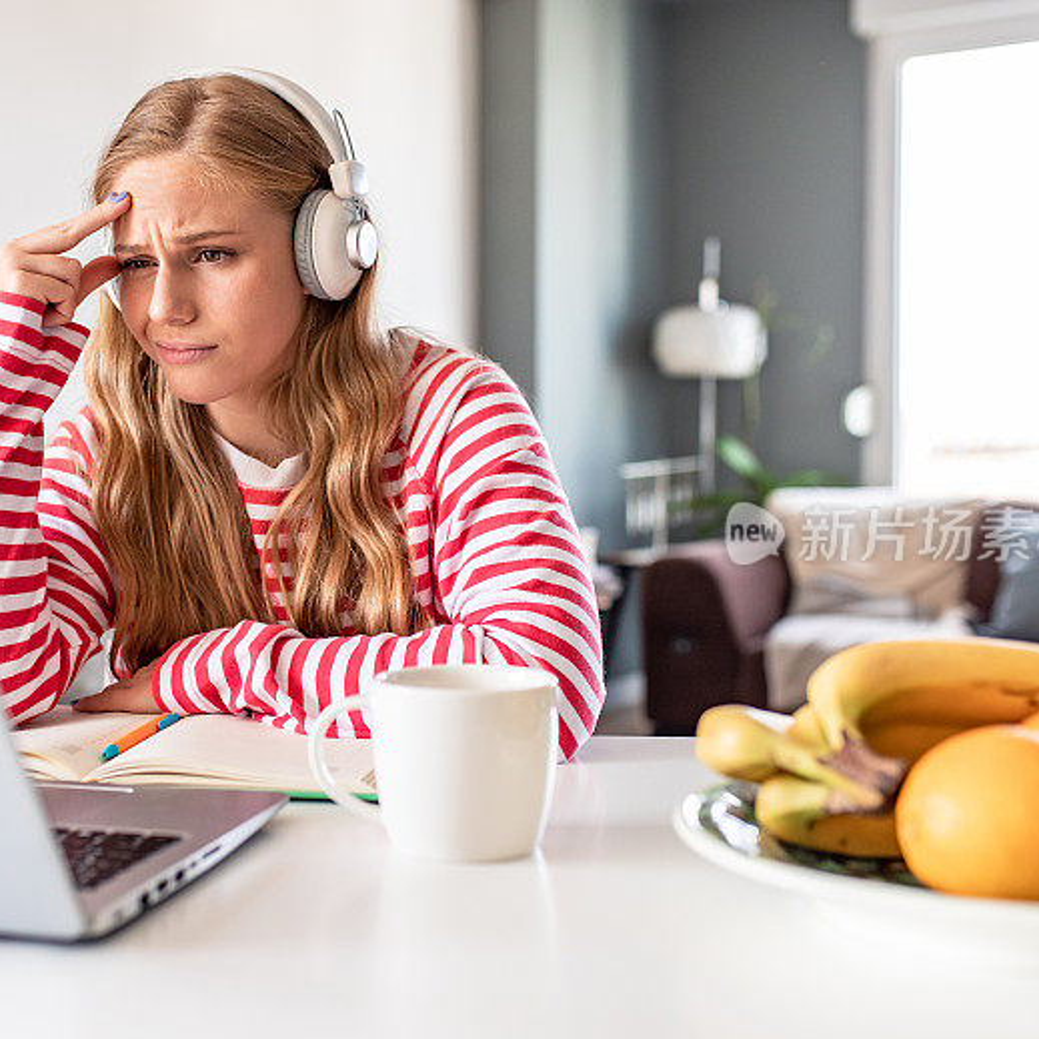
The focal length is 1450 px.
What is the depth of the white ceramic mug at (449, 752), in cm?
69.3
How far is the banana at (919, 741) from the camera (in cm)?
59.9
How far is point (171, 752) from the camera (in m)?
0.934
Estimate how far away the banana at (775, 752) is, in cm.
57.5
